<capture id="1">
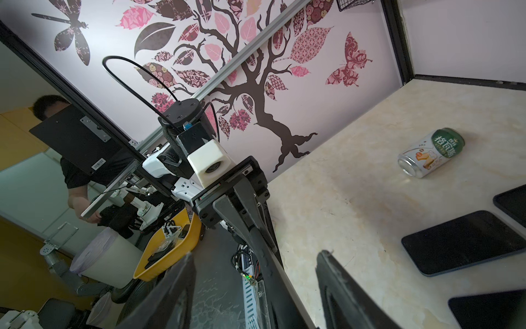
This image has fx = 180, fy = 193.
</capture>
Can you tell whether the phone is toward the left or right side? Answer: Right.
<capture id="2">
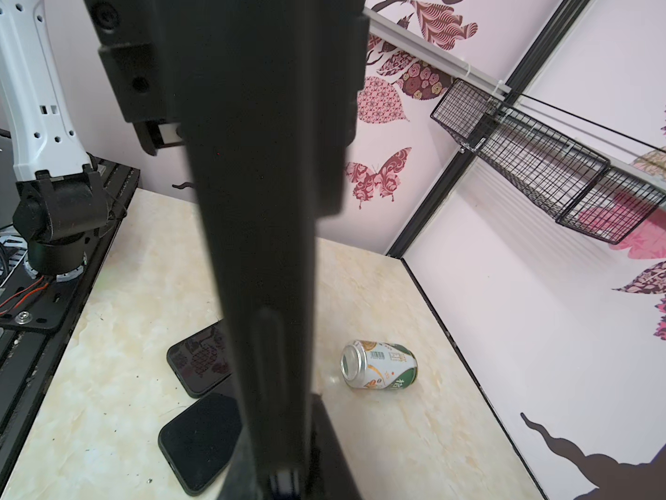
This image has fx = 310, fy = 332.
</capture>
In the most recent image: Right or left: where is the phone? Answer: Left.
